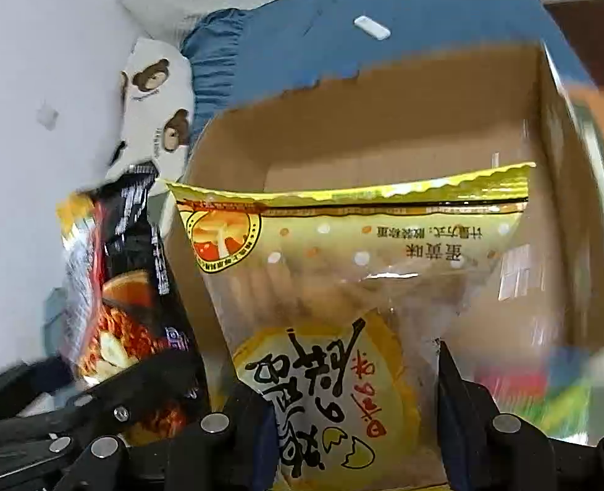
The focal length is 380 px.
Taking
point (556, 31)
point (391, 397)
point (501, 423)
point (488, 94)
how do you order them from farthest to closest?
point (556, 31) > point (488, 94) > point (391, 397) > point (501, 423)

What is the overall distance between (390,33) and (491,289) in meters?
0.917

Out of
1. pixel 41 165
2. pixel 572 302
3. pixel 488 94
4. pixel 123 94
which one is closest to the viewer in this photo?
pixel 572 302

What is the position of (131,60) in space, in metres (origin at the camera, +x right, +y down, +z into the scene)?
(-0.639, -0.659, 1.174)

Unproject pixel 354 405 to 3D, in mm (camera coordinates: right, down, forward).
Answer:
(13, 42, 95)

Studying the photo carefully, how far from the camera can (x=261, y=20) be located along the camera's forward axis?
119.0 centimetres

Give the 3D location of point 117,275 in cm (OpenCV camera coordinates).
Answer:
(-8.6, 1.3, 16.3)

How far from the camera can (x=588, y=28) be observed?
103.6cm

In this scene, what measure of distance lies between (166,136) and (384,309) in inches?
44.69

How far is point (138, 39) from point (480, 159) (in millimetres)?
1370

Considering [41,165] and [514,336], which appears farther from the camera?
[41,165]

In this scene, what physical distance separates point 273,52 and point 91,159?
2.203 ft

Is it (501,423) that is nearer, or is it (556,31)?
(501,423)

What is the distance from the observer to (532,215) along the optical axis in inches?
10.05

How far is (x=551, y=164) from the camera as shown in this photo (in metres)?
0.244

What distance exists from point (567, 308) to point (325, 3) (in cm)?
122.4

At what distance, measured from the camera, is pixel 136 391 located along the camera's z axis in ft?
0.423

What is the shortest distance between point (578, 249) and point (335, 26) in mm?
1059

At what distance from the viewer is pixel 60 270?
94.6 centimetres

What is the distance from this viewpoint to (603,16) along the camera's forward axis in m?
1.022

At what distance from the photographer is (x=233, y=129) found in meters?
0.370

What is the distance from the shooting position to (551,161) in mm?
244
